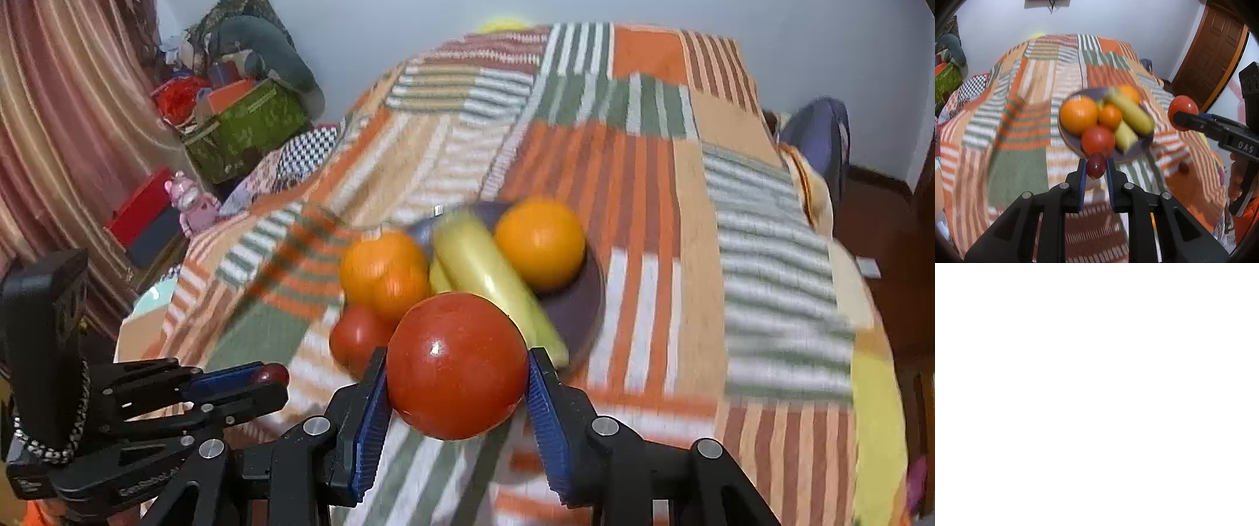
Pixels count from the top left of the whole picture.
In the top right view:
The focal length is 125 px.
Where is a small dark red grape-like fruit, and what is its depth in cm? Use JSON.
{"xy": [1096, 166], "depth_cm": 11.2}
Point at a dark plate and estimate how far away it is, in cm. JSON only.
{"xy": [1070, 139], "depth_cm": 19.8}
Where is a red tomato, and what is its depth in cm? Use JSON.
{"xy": [1098, 140], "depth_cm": 16.8}
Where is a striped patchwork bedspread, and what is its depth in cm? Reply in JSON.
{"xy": [1016, 162], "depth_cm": 16.5}
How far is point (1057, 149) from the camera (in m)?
0.192
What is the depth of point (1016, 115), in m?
0.212
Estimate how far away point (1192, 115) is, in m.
0.110
